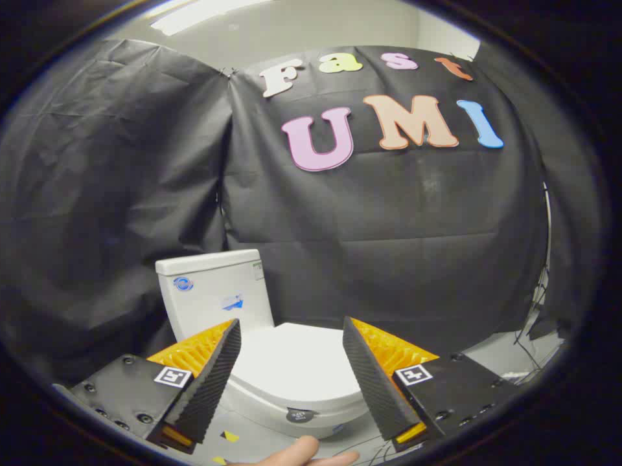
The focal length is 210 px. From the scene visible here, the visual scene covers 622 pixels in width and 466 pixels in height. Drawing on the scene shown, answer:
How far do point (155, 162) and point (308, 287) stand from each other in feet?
2.84

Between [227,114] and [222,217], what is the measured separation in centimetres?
65.4

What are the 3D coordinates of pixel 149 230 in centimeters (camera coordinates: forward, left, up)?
(59.2, 56.6, 1.6)

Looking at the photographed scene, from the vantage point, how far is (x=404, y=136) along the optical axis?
666 mm

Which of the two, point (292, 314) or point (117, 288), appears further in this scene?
point (292, 314)

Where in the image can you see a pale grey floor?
[495,356]

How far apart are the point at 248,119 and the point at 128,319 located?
113.3 cm

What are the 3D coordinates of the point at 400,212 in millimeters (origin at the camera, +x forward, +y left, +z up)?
(717, -322, 86)

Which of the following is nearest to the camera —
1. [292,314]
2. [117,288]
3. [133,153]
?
[117,288]

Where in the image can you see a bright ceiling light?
(194, 14)

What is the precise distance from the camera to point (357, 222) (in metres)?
0.77

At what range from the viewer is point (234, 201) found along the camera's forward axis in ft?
3.00

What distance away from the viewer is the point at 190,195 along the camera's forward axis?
76.0 cm

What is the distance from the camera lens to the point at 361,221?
0.77m

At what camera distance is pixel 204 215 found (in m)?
0.82

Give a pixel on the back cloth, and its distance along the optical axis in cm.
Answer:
(394, 259), 72.5 cm

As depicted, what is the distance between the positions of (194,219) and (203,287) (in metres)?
0.39

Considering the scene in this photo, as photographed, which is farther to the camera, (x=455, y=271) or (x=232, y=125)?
(x=232, y=125)

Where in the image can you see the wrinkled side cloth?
(103, 194)

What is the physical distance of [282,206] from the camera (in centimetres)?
87.3

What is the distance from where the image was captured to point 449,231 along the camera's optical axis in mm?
657

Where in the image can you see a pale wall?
(317, 29)
